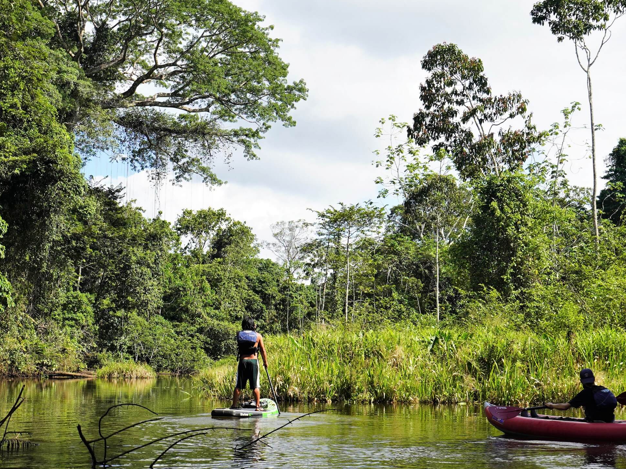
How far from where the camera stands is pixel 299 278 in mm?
55878

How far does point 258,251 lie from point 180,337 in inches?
588

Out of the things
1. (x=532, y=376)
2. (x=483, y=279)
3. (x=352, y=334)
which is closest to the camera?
(x=532, y=376)

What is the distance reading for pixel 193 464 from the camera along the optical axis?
844cm

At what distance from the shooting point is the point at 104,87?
1302 inches

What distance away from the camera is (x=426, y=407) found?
1641 cm

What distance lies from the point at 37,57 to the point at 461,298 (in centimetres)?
2322

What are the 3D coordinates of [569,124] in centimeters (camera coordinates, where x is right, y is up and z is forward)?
(1222, 524, 3360)

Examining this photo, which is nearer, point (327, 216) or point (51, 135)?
point (51, 135)

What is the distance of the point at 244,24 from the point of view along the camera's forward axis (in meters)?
32.9

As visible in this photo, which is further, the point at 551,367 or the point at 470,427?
the point at 551,367

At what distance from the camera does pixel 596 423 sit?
9808 mm

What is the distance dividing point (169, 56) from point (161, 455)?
2709 centimetres

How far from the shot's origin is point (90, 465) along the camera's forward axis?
828 centimetres

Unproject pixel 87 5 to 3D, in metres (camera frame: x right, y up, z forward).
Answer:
(-9.64, 9.83, 31.08)

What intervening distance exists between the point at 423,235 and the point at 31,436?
32790mm

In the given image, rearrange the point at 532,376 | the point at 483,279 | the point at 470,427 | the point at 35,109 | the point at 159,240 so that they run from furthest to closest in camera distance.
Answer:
the point at 159,240 > the point at 483,279 > the point at 35,109 > the point at 532,376 > the point at 470,427

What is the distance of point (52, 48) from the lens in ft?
99.9

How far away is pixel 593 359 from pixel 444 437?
7253 mm

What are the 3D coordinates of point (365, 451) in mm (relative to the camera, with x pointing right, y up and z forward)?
(684, -2804, 9331)

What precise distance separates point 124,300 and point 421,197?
17.6m

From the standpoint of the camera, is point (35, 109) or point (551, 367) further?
point (35, 109)

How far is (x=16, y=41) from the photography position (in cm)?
2540
